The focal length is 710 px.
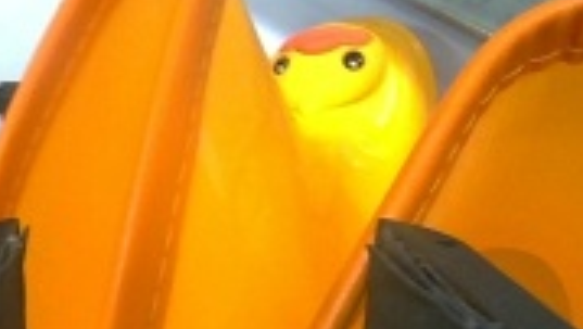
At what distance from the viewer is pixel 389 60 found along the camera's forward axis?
29.3 cm

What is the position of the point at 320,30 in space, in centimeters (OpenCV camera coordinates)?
(1.0, -5.4, 30.3)

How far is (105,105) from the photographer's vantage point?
0.201 m

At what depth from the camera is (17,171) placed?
0.192m

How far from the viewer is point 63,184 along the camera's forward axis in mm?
195

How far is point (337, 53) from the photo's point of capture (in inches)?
11.55

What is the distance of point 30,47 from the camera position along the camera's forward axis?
1.394 ft

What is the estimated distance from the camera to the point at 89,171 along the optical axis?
0.197 m

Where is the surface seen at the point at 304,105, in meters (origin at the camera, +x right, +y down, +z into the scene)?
(0.004, -0.023, 0.290)

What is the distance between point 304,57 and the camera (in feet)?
0.972

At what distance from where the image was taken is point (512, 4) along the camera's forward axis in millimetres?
331
